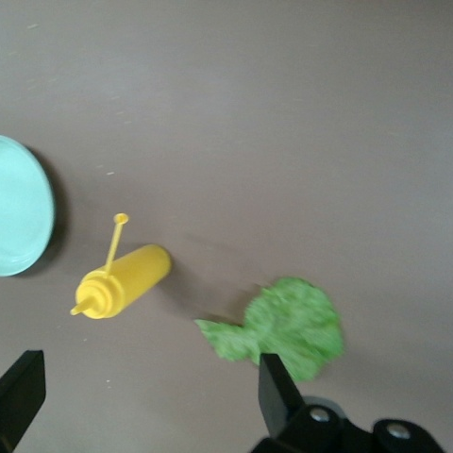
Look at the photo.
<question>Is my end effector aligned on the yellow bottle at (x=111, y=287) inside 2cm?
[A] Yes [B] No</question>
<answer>[B] No</answer>
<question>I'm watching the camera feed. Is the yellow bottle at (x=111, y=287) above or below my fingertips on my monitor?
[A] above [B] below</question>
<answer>[A] above</answer>
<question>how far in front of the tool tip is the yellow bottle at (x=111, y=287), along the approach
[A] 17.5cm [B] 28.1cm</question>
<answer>[A] 17.5cm</answer>
